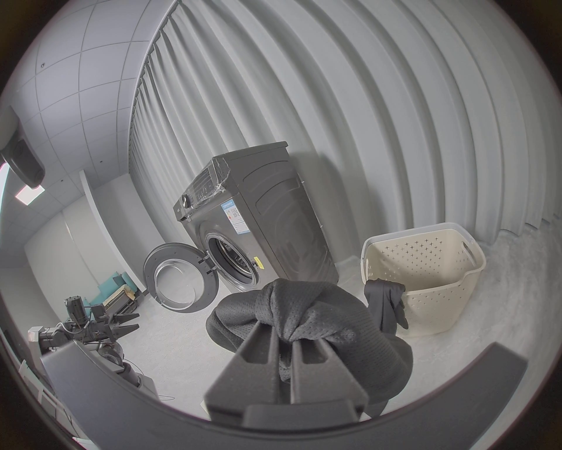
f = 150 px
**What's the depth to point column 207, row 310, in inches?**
About 44.4 inches.

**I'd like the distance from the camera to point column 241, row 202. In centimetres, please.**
Maybe 42.8 centimetres.

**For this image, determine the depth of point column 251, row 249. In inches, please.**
That's 19.2 inches.

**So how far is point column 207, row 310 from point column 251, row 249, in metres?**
Somewhere around 1.066 metres.

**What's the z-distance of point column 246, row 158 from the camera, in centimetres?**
46.3 centimetres, roughly.

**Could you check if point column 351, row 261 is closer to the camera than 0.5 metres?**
No.

